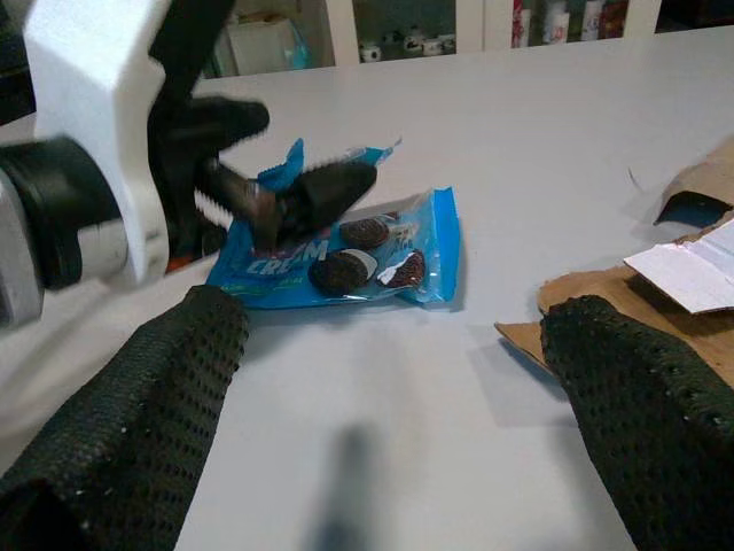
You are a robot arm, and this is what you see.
<question>What's the distance from my viewpoint to the spot at pixel (75,165) (cm)?</question>
<answer>About 13.5 centimeters</answer>
<question>What's the distance from my viewpoint to the spot at pixel (689,152) (cm)?</question>
<answer>About 30.7 centimeters</answer>
<question>What's the distance from my viewpoint to the spot at pixel (180,226) (cm)?</question>
<answer>About 16.2 centimeters</answer>
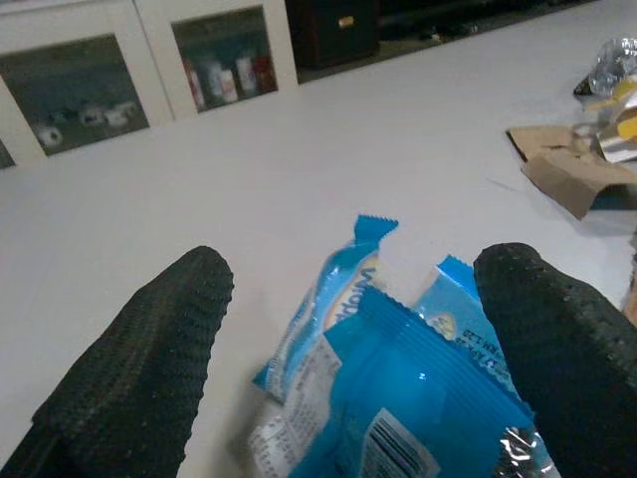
<question>What's the distance from my viewpoint to the spot at pixel (314,416) (cm)?</question>
<answer>About 12.7 centimeters</answer>
<question>What's the distance from my viewpoint to the spot at pixel (612,203) (cm)?</question>
<answer>About 24.7 centimeters</answer>
<question>What's the distance from my viewpoint to the spot at pixel (60,342) (cm)?</question>
<answer>About 21.3 centimeters</answer>
